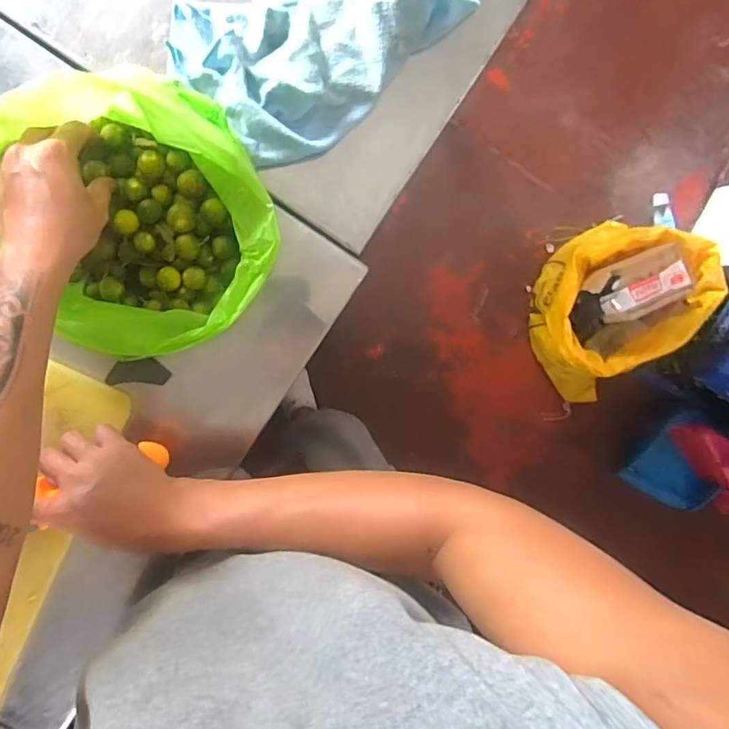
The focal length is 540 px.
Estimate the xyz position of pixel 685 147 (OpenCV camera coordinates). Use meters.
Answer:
(0.813, -0.565, 1.486)

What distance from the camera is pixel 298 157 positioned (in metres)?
0.519

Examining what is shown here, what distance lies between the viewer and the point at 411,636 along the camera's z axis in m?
0.265

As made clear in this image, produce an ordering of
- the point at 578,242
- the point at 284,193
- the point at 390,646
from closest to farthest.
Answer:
the point at 390,646 < the point at 284,193 < the point at 578,242

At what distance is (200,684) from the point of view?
27.9 cm

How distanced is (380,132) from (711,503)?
57.74 inches

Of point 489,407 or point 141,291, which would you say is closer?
point 141,291

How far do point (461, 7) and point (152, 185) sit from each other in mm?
345

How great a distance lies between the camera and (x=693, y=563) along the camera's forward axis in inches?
63.88

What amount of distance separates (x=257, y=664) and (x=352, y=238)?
0.386 meters

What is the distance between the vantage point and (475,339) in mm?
1423

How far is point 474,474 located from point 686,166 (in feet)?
3.156

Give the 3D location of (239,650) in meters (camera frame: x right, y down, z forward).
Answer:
(-0.075, 0.166, 0.316)

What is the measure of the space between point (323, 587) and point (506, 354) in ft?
3.930

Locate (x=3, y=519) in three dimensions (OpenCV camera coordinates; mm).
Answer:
(-218, 93, 306)

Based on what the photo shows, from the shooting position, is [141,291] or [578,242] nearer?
[141,291]

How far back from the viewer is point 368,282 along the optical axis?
1327 millimetres

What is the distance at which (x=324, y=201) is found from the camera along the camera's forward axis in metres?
0.540

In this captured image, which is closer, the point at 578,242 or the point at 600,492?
the point at 578,242

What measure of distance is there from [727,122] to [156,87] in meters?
1.590

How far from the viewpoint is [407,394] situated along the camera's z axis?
1.379 meters

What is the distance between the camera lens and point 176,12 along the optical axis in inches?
19.00

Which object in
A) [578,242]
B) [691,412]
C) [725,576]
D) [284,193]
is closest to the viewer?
[284,193]
